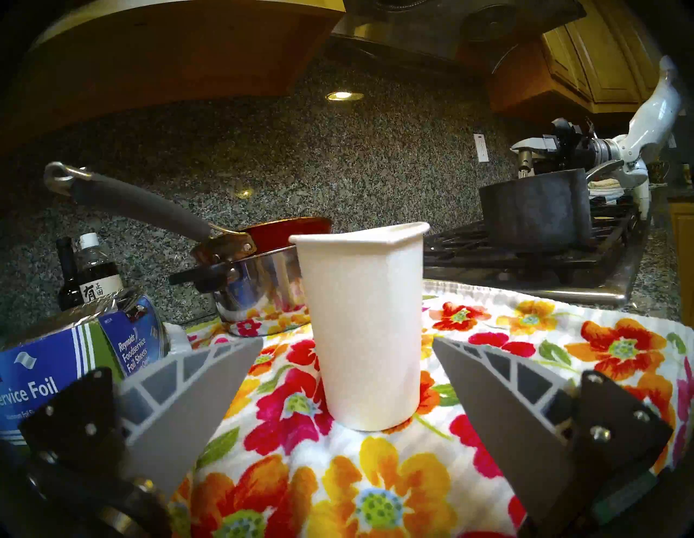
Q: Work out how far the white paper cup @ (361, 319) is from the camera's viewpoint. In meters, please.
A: Around 0.120 meters.
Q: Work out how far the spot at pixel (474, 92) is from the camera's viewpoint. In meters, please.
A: Around 0.954 meters.
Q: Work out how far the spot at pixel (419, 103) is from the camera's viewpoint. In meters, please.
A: Around 0.806 meters.
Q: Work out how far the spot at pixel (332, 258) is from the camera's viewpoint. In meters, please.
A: Around 0.114 meters.
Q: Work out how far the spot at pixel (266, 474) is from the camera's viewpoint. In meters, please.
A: Around 0.123 meters.
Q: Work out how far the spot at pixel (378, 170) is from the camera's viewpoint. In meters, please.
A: Around 0.735 meters.
